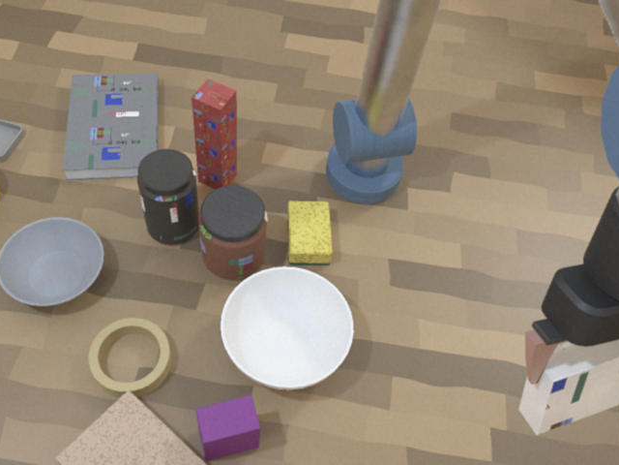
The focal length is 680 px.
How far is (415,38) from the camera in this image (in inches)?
30.97

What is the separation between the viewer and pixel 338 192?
3.380 feet

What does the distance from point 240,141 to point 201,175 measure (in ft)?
0.341

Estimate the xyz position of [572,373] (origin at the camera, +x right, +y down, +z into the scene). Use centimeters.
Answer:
(19.9, 10.6, 52.0)

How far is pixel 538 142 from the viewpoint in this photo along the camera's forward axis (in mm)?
1132

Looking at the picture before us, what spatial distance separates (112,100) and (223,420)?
56.7 cm

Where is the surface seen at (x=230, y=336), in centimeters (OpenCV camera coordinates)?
(-9.9, 13.0, 85.5)

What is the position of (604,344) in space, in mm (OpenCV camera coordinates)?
(231, 87, 538)

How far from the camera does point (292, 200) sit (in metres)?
1.024

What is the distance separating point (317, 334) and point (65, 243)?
0.369m

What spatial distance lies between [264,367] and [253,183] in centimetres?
30.0

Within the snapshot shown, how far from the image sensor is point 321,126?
3.649ft

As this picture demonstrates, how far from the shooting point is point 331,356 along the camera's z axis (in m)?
0.863

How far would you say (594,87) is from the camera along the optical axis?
3.998 feet

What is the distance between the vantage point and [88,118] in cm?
104.8

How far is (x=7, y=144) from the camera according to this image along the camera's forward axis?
1033 millimetres

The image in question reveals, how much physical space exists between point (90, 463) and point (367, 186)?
52.5cm
